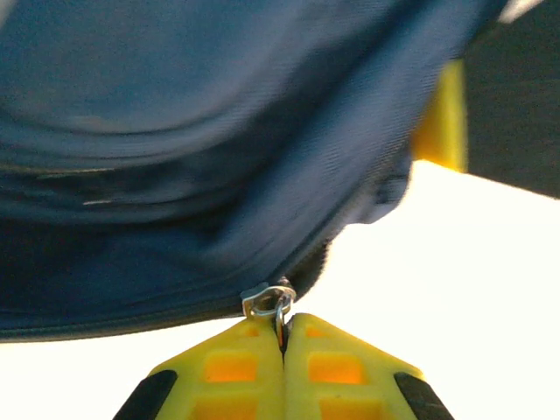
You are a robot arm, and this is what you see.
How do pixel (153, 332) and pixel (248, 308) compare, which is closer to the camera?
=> pixel (248, 308)
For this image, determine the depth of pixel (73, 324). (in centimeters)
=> 9.4
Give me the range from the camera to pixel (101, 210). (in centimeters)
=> 9.5
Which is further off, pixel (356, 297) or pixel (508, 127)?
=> pixel (356, 297)
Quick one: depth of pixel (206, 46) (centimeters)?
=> 8.0
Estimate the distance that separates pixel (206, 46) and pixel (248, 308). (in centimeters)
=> 6.8
